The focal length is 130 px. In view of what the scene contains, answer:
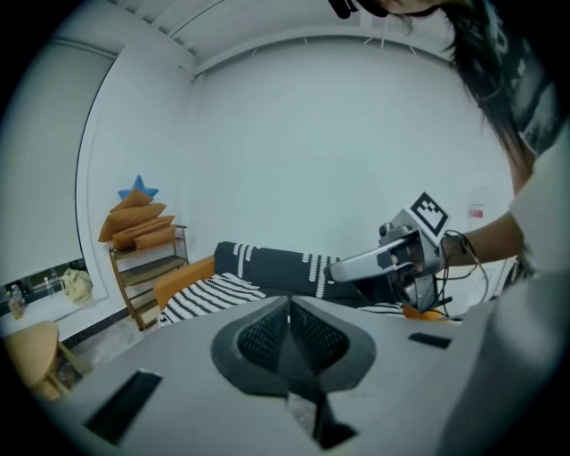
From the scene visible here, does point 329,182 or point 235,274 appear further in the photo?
point 235,274

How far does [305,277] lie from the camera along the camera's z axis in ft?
2.997

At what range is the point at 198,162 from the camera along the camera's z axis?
1.161 m

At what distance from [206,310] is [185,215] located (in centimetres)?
108.7

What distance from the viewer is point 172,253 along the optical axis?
120.7 cm

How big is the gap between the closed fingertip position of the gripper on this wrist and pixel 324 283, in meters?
0.863

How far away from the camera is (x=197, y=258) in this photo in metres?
1.328

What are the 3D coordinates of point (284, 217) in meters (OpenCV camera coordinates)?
(-0.009, -0.092, 1.007)

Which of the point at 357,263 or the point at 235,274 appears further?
the point at 235,274

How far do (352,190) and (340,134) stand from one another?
0.416 meters

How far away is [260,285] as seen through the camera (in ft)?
3.254

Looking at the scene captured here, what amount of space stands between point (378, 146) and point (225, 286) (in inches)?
59.70

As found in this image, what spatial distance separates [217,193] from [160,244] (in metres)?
0.669

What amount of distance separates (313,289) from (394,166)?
1039 mm

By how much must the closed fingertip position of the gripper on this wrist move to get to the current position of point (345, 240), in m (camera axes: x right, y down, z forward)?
(0.416, 0.019, 0.802)

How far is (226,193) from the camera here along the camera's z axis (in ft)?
3.658

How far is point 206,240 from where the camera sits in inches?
49.70

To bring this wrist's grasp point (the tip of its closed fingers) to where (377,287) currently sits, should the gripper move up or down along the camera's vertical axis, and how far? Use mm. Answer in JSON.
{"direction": "down", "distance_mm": 28}

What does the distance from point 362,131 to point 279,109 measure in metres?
0.681

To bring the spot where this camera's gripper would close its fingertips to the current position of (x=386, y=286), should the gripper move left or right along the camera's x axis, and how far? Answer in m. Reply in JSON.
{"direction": "right", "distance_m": 0.132}

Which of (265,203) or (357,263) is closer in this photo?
(357,263)

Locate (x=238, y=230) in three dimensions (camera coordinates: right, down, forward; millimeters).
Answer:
(-415, 3, 1132)

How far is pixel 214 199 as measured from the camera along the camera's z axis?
3.808 ft

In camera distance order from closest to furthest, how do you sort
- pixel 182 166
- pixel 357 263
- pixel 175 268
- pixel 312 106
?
pixel 357 263
pixel 312 106
pixel 175 268
pixel 182 166

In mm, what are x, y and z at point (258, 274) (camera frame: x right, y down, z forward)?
(-212, 353, 1011)

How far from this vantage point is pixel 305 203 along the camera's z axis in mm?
951

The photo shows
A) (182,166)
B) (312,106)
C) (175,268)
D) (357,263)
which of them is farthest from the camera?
(182,166)
